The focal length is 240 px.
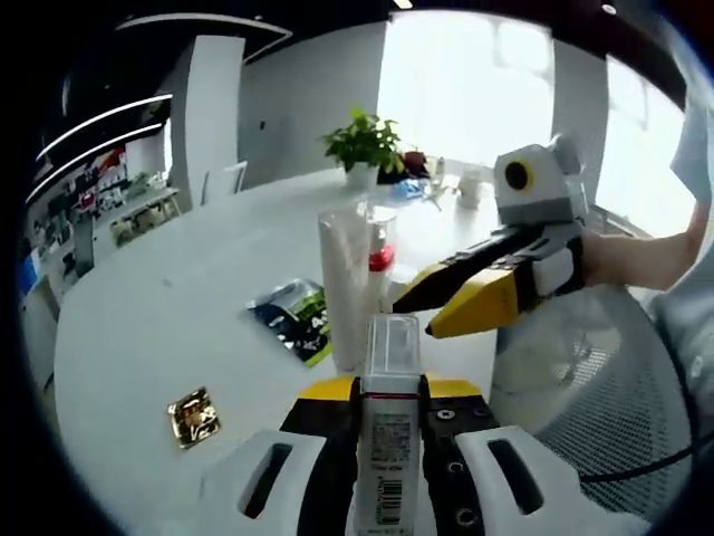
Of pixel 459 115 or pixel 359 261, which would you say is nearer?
pixel 359 261

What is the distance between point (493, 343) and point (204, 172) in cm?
282.7

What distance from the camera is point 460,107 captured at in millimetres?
1731

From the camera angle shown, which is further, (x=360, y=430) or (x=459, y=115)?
(x=459, y=115)

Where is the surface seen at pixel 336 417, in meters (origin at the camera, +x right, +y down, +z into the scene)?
(-0.016, 0.051, 0.073)

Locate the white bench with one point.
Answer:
[167, 313]

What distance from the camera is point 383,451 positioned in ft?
0.276

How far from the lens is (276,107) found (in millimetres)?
2128

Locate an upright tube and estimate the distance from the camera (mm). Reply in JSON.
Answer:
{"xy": [343, 285], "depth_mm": 160}

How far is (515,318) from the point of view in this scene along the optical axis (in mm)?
114

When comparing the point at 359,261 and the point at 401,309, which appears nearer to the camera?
the point at 401,309

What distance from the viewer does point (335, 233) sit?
0.455 feet

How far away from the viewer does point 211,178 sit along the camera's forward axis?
2.739ft

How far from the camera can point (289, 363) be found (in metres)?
0.250

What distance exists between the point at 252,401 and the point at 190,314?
0.684 feet

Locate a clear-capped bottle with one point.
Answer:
(389, 441)

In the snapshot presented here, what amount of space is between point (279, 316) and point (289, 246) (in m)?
0.235

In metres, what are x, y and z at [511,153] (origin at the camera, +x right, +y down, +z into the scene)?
(0.104, -0.096, 0.149)

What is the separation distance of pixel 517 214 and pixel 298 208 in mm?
717

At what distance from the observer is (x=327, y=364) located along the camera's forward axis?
0.837 feet
